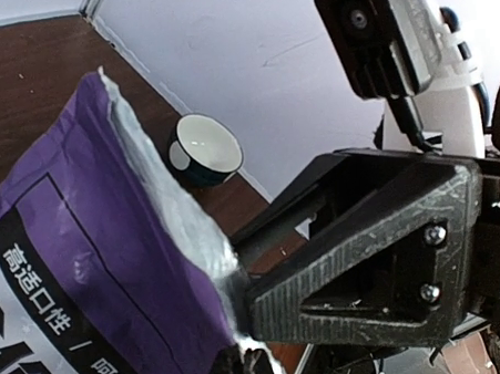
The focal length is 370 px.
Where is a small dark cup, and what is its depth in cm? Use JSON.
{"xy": [204, 153], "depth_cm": 52.2}
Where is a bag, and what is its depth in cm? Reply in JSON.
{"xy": [77, 310], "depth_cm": 11.4}
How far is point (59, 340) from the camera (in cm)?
11.4
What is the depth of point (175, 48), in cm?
67.1
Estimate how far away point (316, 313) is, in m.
0.101
